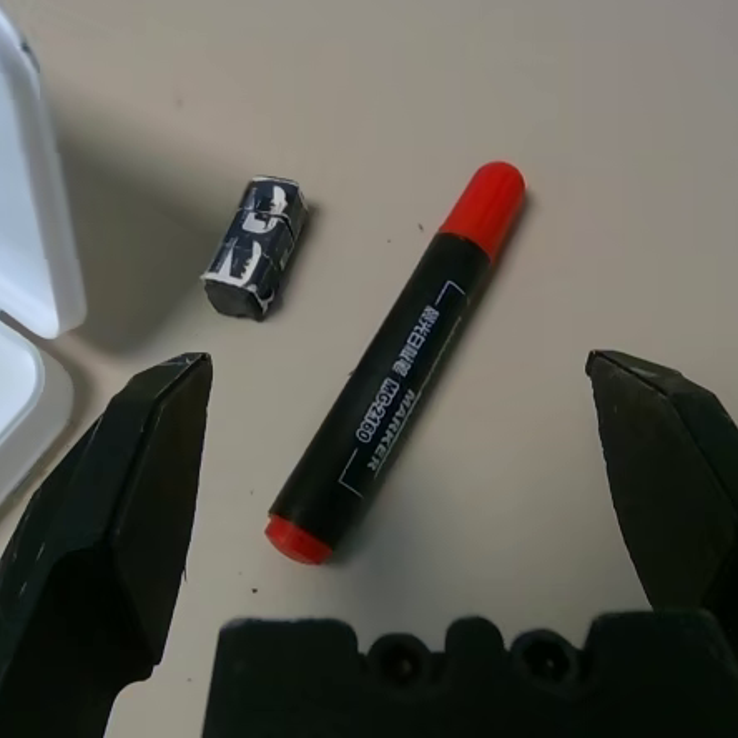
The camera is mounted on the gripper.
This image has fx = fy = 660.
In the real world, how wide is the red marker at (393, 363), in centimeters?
1.9 centimeters
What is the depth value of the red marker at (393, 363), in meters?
0.166 meters
